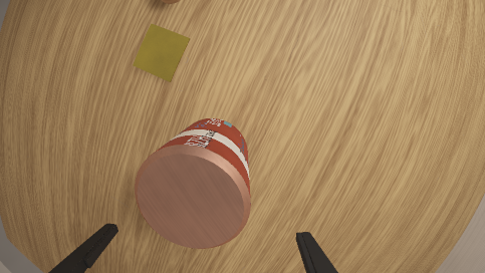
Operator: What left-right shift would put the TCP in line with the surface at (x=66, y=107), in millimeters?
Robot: left: 211 millimeters
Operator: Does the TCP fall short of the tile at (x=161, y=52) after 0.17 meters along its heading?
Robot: no
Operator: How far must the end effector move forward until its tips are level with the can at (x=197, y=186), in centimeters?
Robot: around 2.2 centimeters
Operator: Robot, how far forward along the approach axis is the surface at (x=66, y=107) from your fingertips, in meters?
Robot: around 0.131 meters
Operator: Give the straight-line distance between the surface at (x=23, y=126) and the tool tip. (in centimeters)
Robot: around 36.4 centimeters
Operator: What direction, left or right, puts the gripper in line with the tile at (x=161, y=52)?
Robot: left
